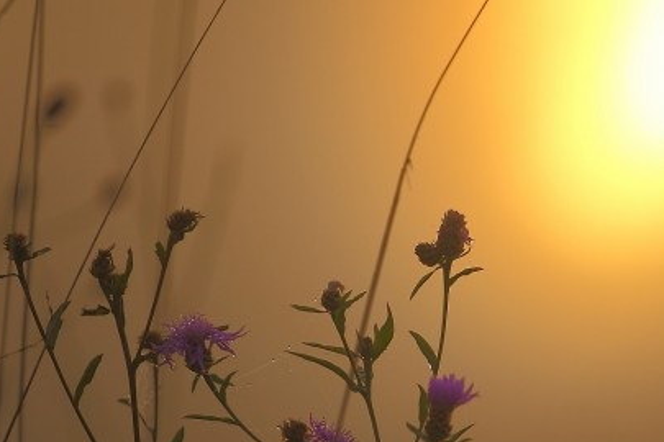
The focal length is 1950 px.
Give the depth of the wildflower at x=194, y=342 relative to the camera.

Approx. 29.3 inches

